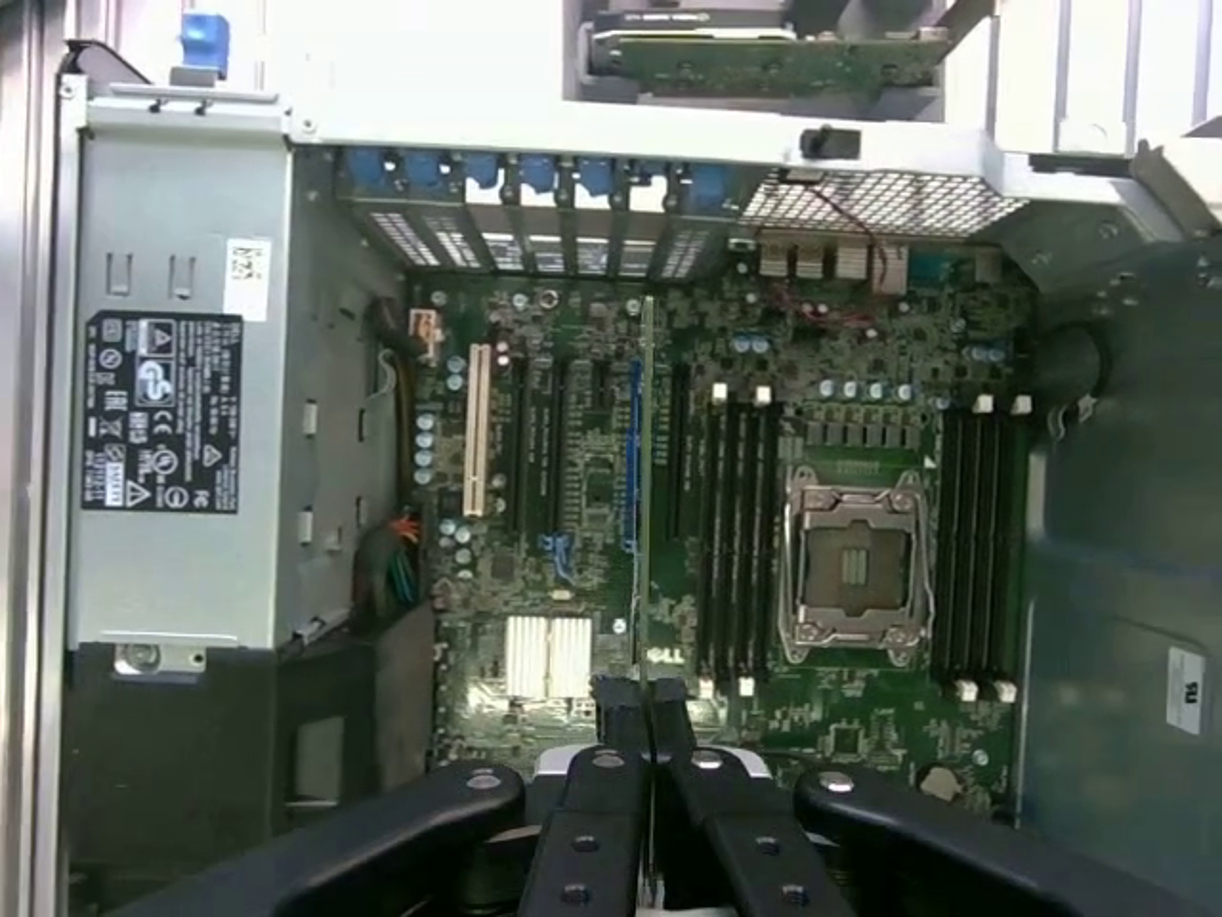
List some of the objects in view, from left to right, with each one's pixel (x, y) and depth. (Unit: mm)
1. blue plastic clip: [205, 39]; 241 mm
2. blue plastic clip: [367, 167]; 266 mm
3. open metal computer case: [379, 430]; 353 mm
4. blue plastic clip: [422, 169]; 266 mm
5. blue plastic clip: [484, 169]; 266 mm
6. blue plastic clip: [539, 174]; 266 mm
7. blue plastic clip: [594, 174]; 266 mm
8. blue plastic clip: [709, 184]; 267 mm
9. silver CPU socket: [854, 572]; 390 mm

